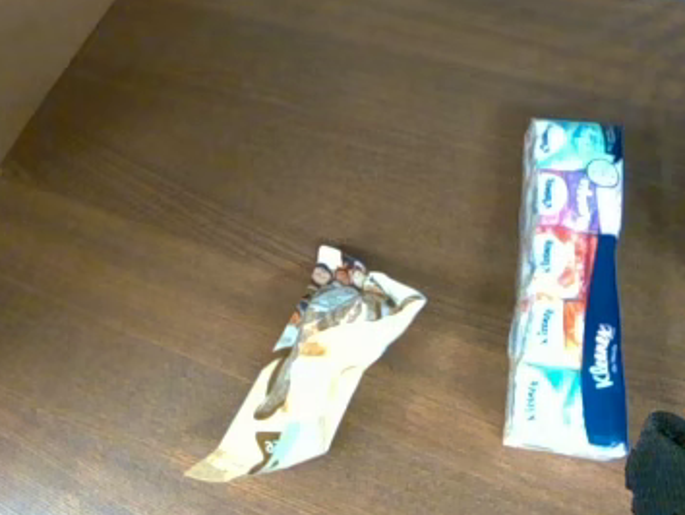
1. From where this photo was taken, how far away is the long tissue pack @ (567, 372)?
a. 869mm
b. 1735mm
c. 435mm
c.
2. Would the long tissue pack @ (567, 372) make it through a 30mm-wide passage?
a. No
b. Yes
a.
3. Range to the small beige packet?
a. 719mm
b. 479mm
b.
